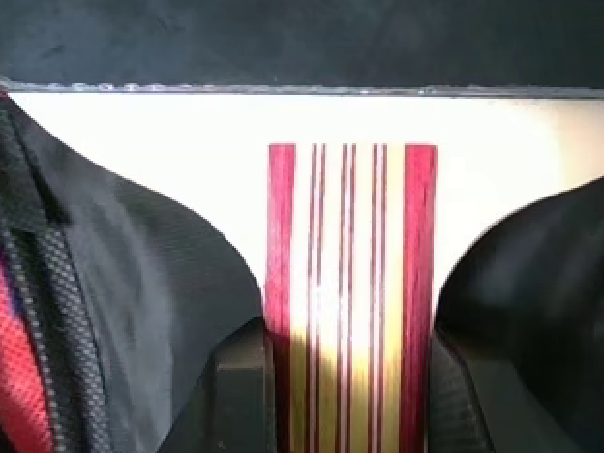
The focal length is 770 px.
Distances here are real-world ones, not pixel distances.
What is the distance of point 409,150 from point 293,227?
2.1cm

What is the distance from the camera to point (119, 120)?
0.120 meters

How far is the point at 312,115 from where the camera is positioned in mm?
117

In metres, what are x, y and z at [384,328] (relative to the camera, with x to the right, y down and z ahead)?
(0.013, 0.016, 0.116)

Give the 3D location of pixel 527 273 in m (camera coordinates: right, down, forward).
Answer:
(0.040, 0.008, 0.134)

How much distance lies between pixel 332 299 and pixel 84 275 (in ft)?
0.194

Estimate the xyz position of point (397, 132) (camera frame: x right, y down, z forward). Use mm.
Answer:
(15, -14, 116)

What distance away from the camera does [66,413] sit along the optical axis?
150mm

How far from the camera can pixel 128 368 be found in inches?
5.87

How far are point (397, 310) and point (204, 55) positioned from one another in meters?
0.048

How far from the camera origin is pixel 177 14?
0.115m

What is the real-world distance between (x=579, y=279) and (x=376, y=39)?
0.058m

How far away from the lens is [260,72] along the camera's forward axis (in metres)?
0.115

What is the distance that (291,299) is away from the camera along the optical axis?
11.7 cm

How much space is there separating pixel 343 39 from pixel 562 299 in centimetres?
6.1

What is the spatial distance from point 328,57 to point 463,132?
0.023 meters

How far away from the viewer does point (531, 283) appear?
5.28 inches

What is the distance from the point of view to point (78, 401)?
0.151 metres
